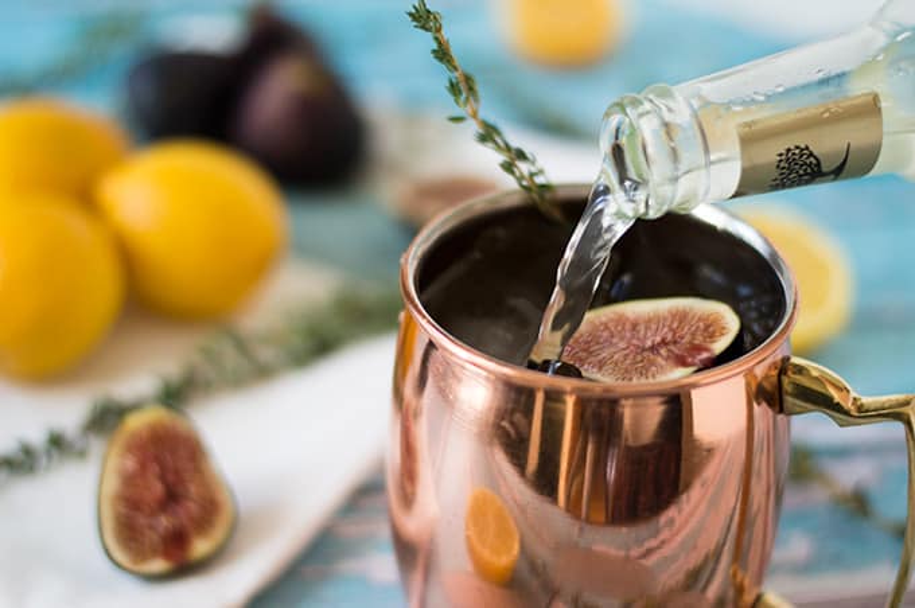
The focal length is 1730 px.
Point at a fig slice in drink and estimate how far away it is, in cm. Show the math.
Position in the image: (651, 339)
Opposite edges: (564, 353), (739, 324)
Apparent size = √((739 − 564)² + (353 − 324)²) = 177 px
Real size ≈ 4.1 cm
Depth = focal length × real size / apparent size = 1730 × 4.1 / 177 = 40.1 cm
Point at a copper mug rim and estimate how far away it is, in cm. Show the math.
Position in the image: (575, 384)
Opposite edges: (400, 281), (793, 322)
Apparent size = √((793 − 400)² + (322 − 281)²) = 395 px
Real size ≈ 8.8 cm
Depth = focal length × real size / apparent size = 1730 × 8.8 / 395 = 38.5 cm
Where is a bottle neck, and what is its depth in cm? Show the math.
Position in the image: (767, 125)
Opposite edges: (603, 168), (910, 85)
Apparent size = √((910 − 603)² + (168 − 85)²) = 318 px
Real size ≈ 6.8 cm
Depth = focal length × real size / apparent size = 1730 × 6.8 / 318 = 37.0 cm
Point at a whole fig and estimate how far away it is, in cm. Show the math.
Position in the image: (299, 121)
Opposite edges: (254, 74), (349, 174)
Apparent size = √((349 − 254)² + (174 − 74)²) = 138 px
Real size ≈ 5.0 cm
Depth = focal length × real size / apparent size = 1730 × 5.0 / 138 = 62.7 cm
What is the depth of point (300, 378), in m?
0.52
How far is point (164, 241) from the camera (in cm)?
53.7
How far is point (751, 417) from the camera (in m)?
0.37
